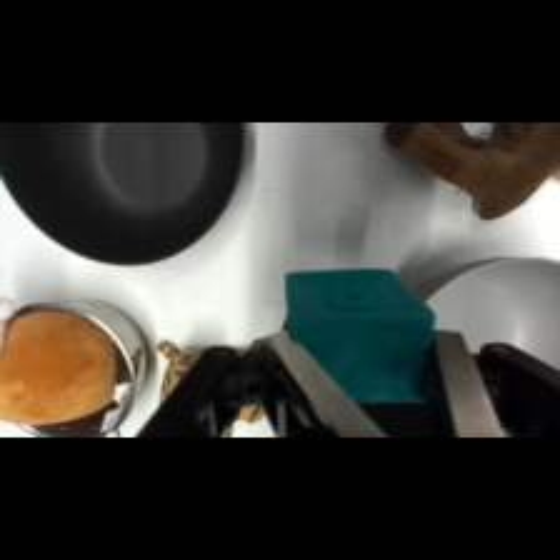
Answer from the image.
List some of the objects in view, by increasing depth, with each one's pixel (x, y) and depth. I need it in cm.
- brown plush toy: [501, 173], 21.6 cm
- black bowl: [113, 193], 26.5 cm
- metal pot: [126, 336], 26.8 cm

